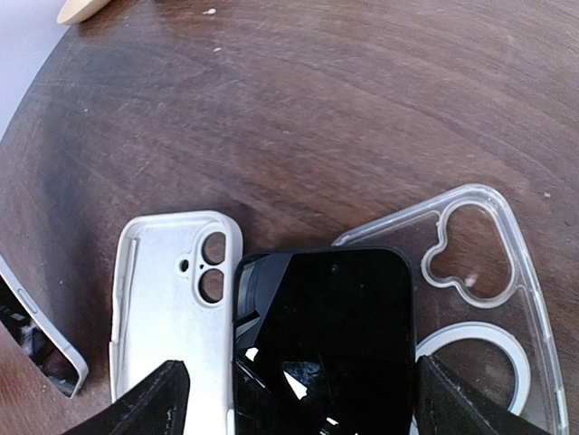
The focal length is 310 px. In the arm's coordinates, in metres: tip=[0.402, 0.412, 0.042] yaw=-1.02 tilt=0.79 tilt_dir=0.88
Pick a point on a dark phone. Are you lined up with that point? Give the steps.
Dark phone: at (324, 343)
Where the gripper would land if lowered vertically: (301, 378)
Gap right in the image ≈ 0.008 m
Gap up in the image ≈ 0.011 m
Image right, in the arm's axes = (cos(yaw), sin(yaw)) = (cos(-1.02), sin(-1.02)) = (0.523, -0.852)
Image up, in the arm's axes = (-sin(yaw), cos(yaw)) = (0.852, 0.523)
Move = gap right × image right + gap up × image up = 0.008 × (0.523, -0.852) + 0.011 × (0.852, 0.523) = (0.014, -0.001) m
Goal = tip + move = (0.402, 0.412) + (0.014, -0.001) = (0.416, 0.411) m
Distance to move = √(0.014² + (-0.001)²) = 0.014 m
Lined up (within 0.02 m)? 0.014 < 0.02, so yes
